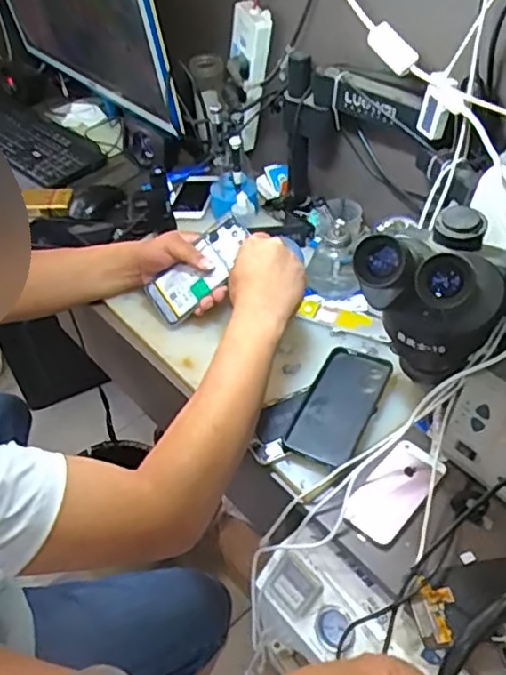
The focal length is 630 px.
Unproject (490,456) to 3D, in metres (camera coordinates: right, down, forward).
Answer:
(0.238, 0.120, 0.638)

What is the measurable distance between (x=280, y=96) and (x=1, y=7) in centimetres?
58.6

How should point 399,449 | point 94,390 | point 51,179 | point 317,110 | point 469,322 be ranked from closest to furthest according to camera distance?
point 469,322, point 399,449, point 317,110, point 51,179, point 94,390

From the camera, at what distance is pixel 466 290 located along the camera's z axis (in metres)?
0.448

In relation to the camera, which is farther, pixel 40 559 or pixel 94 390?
pixel 94 390

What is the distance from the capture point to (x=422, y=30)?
73.4 centimetres

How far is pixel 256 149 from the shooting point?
42.78 inches

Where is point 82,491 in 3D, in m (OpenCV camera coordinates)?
(-0.156, 0.140, 0.568)

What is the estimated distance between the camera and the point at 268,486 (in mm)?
896

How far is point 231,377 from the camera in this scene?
25.30 inches

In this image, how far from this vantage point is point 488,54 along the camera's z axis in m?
0.672

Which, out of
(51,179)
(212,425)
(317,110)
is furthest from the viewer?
(51,179)

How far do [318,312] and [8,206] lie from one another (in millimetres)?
411

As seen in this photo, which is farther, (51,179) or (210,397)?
(51,179)

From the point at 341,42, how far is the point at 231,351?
1.527 feet

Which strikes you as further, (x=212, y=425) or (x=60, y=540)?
(x=212, y=425)

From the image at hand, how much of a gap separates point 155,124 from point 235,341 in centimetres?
58.9

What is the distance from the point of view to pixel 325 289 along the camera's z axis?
0.890 meters

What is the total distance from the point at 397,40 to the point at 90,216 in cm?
56.8

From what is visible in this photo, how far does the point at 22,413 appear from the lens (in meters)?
1.210

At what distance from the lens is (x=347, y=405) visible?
73.5 centimetres

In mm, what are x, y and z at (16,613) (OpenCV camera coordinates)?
(-138, 160, 361)

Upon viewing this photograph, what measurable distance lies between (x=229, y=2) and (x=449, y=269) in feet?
2.281
